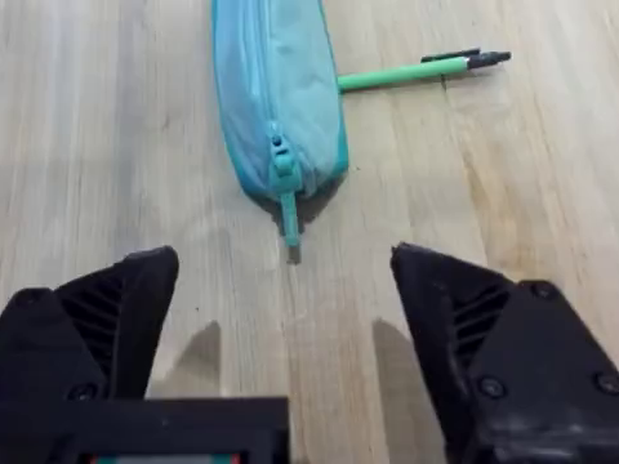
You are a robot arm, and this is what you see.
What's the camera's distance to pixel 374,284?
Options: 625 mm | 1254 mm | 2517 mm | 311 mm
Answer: 311 mm
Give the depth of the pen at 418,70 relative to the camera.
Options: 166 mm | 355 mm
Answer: 355 mm
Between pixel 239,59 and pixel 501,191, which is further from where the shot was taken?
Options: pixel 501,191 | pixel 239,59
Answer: pixel 501,191
